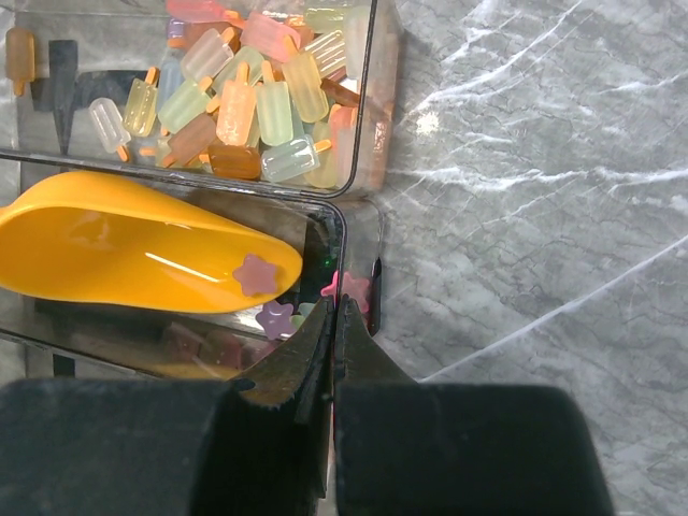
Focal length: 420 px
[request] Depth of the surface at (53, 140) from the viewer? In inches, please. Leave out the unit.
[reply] 9.5
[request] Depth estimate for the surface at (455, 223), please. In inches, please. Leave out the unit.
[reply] 7.4
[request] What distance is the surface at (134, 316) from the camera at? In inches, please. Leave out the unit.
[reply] 9.3
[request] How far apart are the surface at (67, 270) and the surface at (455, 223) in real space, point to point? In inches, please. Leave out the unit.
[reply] 6.5
